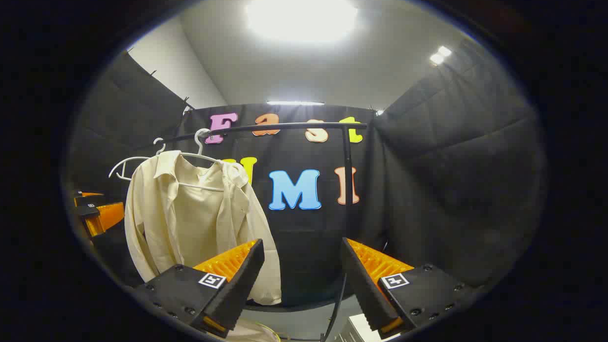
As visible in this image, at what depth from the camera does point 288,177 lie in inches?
39.80

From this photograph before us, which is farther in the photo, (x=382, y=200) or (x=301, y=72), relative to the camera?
(x=301, y=72)

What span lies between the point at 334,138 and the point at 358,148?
0.195 metres

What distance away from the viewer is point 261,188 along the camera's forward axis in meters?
0.973

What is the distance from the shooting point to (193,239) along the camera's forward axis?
12.63 inches

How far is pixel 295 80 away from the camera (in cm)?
227.6

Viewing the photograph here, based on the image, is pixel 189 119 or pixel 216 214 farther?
pixel 189 119

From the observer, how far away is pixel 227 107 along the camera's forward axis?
3.947ft

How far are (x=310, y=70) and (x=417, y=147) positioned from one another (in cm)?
225.3

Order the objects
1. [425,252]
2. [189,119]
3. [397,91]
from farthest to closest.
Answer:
[397,91] → [189,119] → [425,252]

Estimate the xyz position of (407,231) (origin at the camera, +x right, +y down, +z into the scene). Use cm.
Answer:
(54.1, 35.9, 64.2)

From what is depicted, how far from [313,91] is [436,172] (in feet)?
8.683

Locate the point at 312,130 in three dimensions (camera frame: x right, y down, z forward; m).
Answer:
(0.067, -0.348, 1.154)

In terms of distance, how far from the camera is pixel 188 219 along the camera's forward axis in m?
0.324

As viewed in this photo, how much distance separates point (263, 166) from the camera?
103.2 centimetres

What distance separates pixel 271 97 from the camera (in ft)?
8.913

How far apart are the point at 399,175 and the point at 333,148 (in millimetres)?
506

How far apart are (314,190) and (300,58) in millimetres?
2236

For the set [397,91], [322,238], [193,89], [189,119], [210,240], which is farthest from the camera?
[397,91]

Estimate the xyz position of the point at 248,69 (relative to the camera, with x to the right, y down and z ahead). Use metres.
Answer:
(-0.902, -1.898, 1.963)

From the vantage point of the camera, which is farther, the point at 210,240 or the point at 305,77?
the point at 305,77

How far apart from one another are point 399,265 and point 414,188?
2.562 ft

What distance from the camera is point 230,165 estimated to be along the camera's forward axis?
42.0cm
